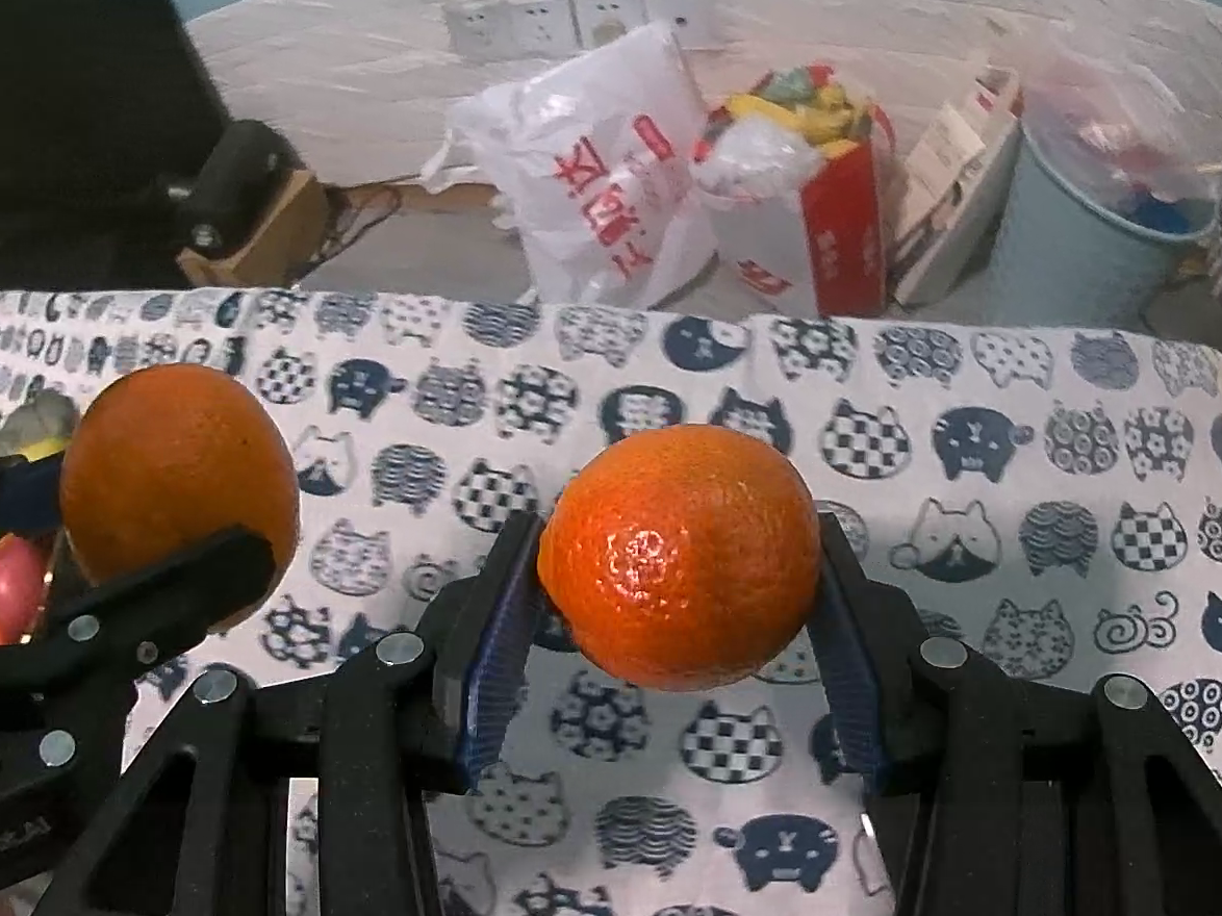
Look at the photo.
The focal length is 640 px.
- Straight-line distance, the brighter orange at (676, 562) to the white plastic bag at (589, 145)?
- About 63.4 cm.
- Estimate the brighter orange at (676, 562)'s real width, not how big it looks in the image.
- Something like 4.3 cm.
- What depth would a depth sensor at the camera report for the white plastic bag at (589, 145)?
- Maybe 65.7 cm.
